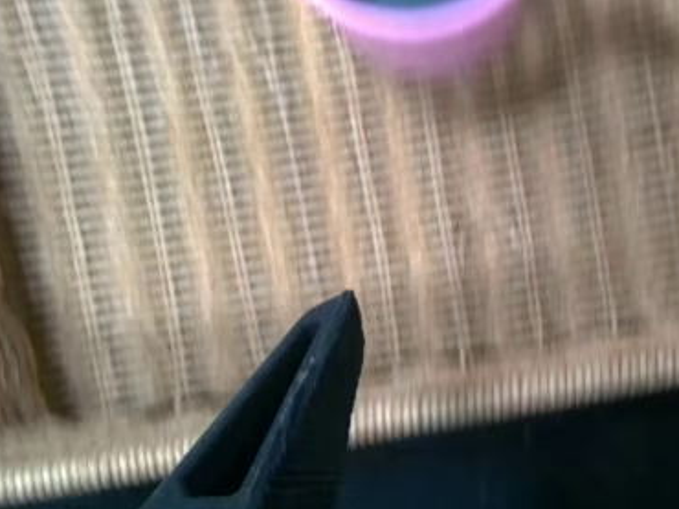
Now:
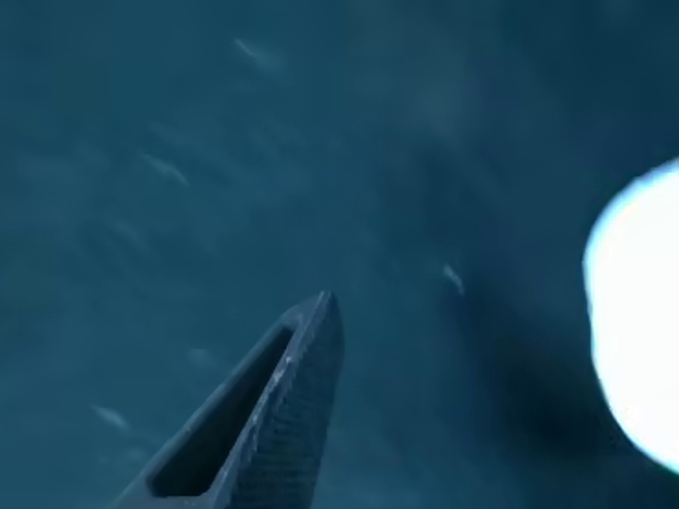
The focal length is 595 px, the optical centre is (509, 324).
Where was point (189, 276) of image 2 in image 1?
out of view
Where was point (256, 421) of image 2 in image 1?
on the gripper
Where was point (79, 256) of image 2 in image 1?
out of view
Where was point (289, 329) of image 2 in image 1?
on the gripper
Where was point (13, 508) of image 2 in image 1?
out of view
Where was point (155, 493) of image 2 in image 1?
on the gripper
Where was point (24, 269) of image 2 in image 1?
out of view
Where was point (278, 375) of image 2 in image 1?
on the gripper
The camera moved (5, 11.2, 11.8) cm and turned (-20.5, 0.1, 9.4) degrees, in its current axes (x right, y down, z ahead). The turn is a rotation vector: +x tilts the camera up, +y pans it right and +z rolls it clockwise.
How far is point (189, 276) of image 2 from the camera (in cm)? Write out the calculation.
In image 1: out of view, so can't triangulate
Estimated depth ≈ 18.5 cm
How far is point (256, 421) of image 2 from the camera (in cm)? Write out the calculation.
In image 1: it moves with the camera, so can't triangulate
Estimated depth ≈ 8.5 cm
